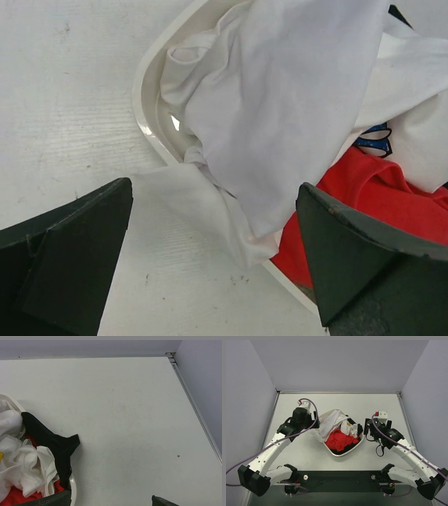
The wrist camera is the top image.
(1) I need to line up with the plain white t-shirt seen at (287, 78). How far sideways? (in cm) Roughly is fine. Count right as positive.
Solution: 6
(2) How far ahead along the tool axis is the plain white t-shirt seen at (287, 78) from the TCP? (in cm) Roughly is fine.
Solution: 12
